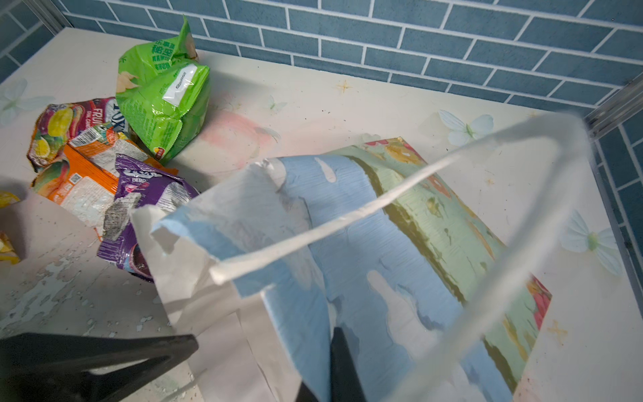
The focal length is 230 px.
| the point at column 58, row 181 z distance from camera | 0.30m |
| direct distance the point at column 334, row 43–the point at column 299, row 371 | 0.53m |
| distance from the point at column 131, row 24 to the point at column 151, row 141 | 0.37m |
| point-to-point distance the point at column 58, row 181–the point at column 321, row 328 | 0.43m |
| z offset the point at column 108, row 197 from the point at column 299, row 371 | 0.24m |
